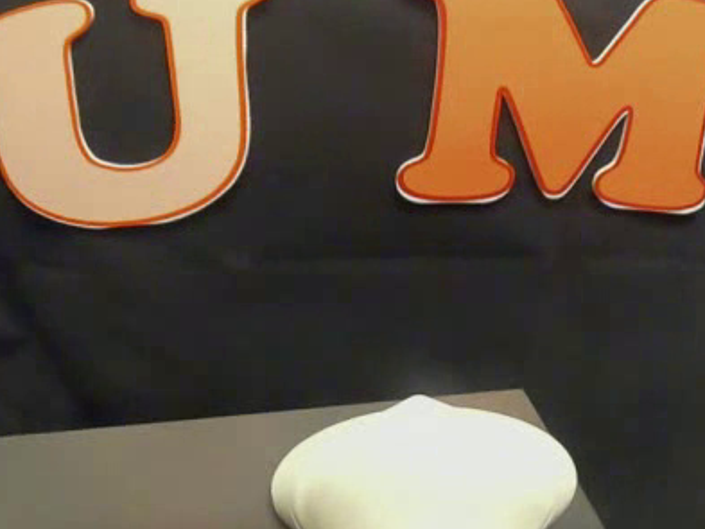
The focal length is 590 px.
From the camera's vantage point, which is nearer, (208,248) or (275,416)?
(275,416)

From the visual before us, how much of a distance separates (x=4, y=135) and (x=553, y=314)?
2.309ft

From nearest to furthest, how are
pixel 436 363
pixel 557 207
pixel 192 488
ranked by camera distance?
pixel 192 488 → pixel 557 207 → pixel 436 363

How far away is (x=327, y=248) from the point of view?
0.669m

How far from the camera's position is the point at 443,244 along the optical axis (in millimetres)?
648

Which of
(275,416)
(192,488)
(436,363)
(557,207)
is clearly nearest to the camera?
(192,488)

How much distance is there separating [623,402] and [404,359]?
0.962 feet

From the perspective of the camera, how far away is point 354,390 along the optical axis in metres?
0.735

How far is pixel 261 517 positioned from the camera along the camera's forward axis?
23.9cm

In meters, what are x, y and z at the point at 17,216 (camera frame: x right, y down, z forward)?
(-0.424, -0.101, 0.673)

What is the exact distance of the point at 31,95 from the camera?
595 mm

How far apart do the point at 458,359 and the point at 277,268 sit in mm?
252

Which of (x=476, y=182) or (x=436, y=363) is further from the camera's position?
(x=436, y=363)

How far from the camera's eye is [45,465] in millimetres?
264

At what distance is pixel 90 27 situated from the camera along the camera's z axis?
0.564 m

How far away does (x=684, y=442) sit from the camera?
2.285ft

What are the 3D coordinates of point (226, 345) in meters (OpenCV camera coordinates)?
(-0.160, 0.112, 0.732)

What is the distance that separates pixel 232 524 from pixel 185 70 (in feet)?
1.766

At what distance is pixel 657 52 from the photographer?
52.4 cm

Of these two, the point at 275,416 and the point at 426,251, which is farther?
the point at 426,251

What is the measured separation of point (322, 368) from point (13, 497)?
51.0 cm

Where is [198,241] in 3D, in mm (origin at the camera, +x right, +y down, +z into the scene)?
(-178, -38, 675)

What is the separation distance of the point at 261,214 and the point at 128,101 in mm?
218
